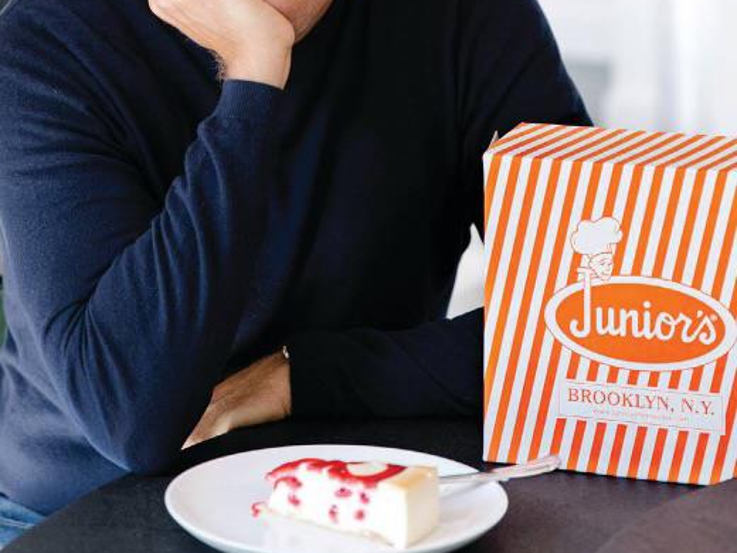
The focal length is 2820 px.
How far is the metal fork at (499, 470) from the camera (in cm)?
161.0
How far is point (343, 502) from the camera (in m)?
1.528
